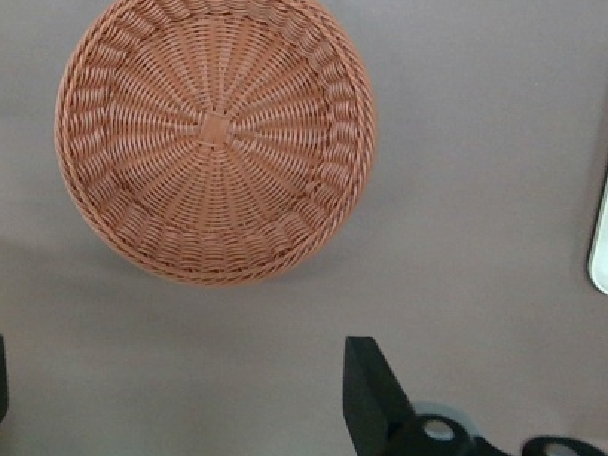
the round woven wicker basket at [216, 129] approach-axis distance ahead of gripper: 41.4cm.
